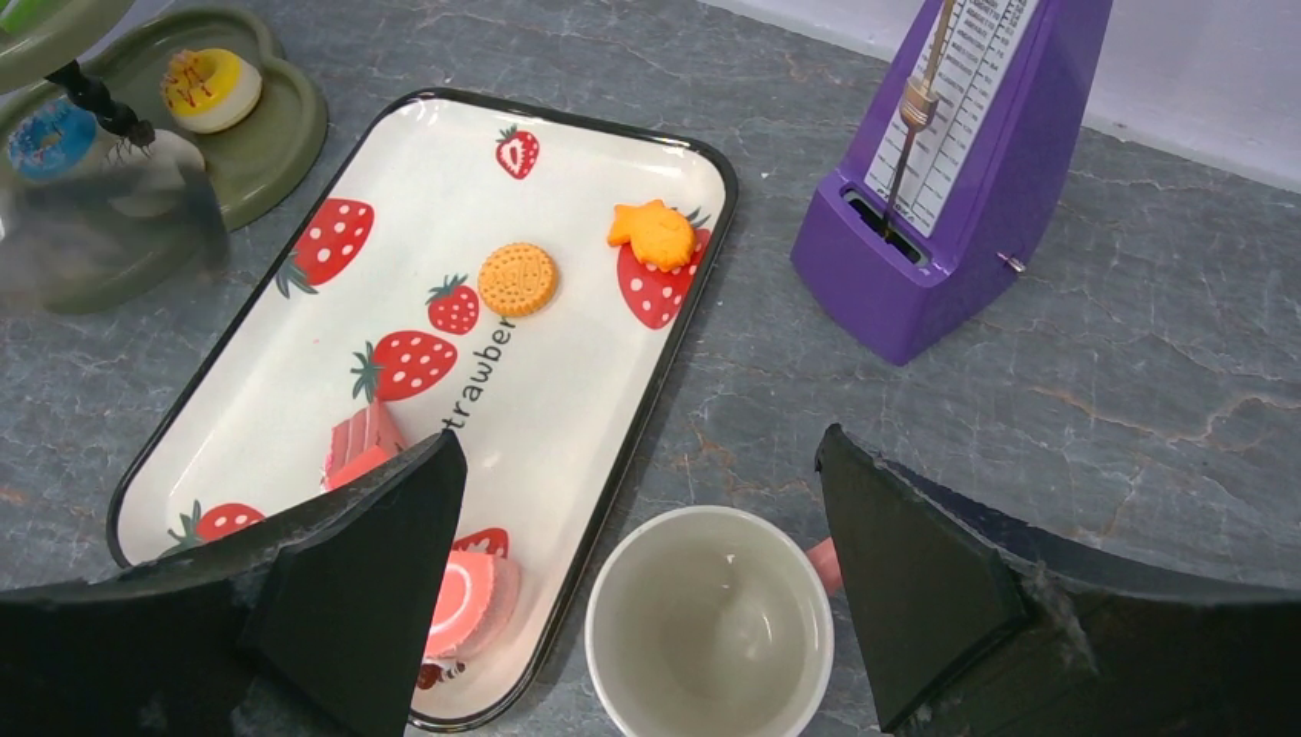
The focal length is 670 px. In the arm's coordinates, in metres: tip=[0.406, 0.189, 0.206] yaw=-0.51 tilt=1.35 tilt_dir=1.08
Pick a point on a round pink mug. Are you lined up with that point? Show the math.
Round pink mug: at (711, 630)
Going straight down, the gripper lands at: (672, 540)
Offset right in the image ≈ 0.011 m
Offset up in the image ≈ -0.026 m
Image right, in the arm's axes = (cos(yaw), sin(yaw)) = (cos(-0.51), sin(-0.51)) = (0.873, -0.488)
Image up, in the arm's axes = (-sin(yaw), cos(yaw)) = (0.488, 0.873)
Move = offset right × image right + offset up × image up = 0.011 × (0.873, -0.488) + (-0.026) × (0.488, 0.873) = (-0.003, -0.028) m
Goal = tip + move = (0.406, 0.189) + (-0.003, -0.028) = (0.403, 0.161) m
Length of the move = √((-0.003)² + (-0.028)²) = 0.028 m
Lined up (within 0.02 m)? 0.028 ≥ 0.02, so no
